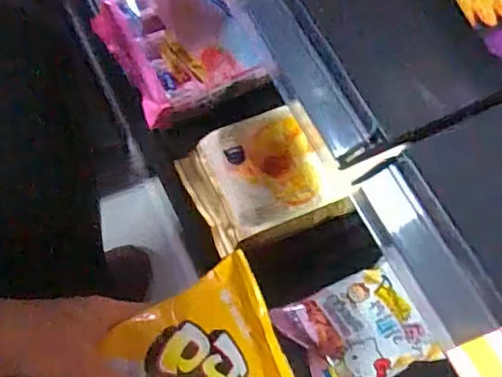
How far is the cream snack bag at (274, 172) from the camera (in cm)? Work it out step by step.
Edges: (191, 199), (328, 150)
Physical size ≈ 17.0 cm
Size in pixels = √((328 - 191)² + (199 - 150)²) = 145 px
Focal length ≈ 570 px
Depth = focal length · physical size / size in pixels = 570 · 17.0 / 145 = 66.8 cm
